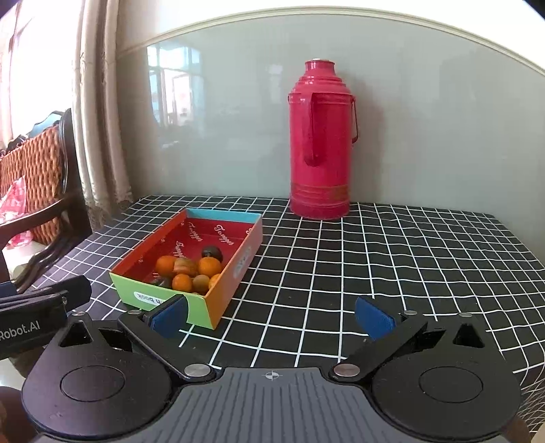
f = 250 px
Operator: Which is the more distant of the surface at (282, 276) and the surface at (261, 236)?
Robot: the surface at (261, 236)
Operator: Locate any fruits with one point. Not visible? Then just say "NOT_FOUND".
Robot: (208, 266)
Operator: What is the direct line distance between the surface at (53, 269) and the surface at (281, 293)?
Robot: approx. 48.9 centimeters
